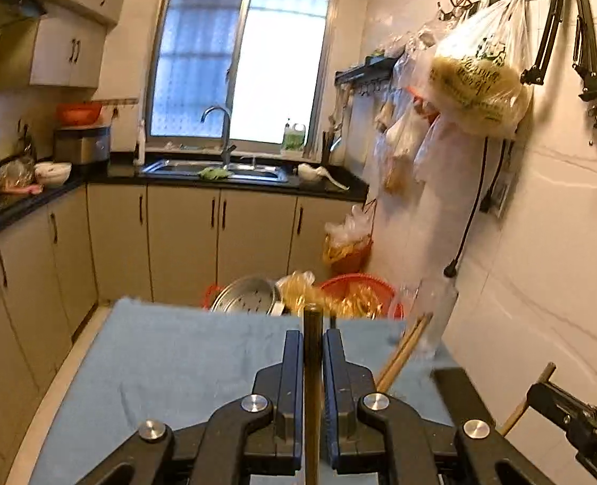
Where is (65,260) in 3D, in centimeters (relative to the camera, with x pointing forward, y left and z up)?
(123.9, 108.5, -7.0)

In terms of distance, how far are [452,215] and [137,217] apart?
1386 mm

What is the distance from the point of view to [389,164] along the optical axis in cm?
117.1

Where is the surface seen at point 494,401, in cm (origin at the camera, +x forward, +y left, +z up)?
(57.2, -43.8, -35.3)

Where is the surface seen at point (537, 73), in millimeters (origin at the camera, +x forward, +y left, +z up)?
(447, -462, 338)

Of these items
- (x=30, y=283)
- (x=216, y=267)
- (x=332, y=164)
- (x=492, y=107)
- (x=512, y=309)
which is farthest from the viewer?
(x=332, y=164)

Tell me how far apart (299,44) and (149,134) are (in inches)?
45.28

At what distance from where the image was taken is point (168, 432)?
6.4 cm

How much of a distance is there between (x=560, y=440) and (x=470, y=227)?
1.837 feet

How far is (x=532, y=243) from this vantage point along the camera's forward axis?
537mm

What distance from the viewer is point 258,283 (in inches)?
39.66

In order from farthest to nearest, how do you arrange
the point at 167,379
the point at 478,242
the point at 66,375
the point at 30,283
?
the point at 66,375 > the point at 30,283 > the point at 478,242 > the point at 167,379

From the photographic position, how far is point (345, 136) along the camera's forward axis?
1.816 meters

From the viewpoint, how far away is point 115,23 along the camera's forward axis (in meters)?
1.500

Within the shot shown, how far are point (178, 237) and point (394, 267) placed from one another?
1030 mm

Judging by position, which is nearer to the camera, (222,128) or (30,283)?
(30,283)

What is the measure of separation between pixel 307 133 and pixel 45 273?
66.52 inches

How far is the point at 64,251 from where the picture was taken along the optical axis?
122.1 cm

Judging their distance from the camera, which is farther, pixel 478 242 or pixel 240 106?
pixel 240 106

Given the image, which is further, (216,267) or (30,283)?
(216,267)

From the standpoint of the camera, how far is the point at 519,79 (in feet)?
1.576

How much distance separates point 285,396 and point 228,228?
1520 mm

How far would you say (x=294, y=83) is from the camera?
6.359 ft
